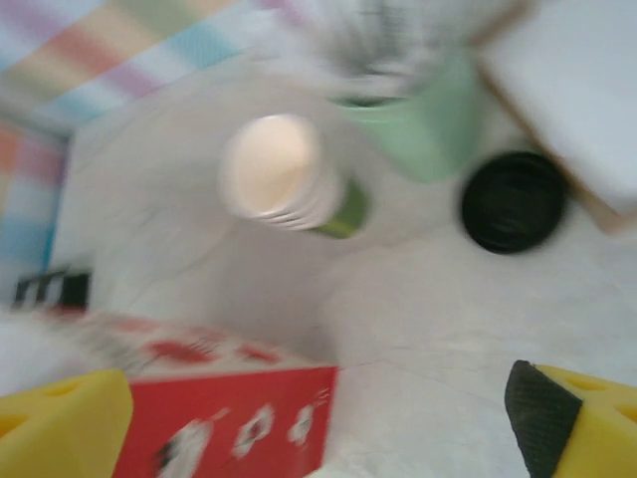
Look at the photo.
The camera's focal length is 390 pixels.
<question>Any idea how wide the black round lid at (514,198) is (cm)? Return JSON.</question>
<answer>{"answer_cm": 8.6}</answer>
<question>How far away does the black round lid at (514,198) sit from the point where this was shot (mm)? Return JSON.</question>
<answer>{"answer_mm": 341}</answer>
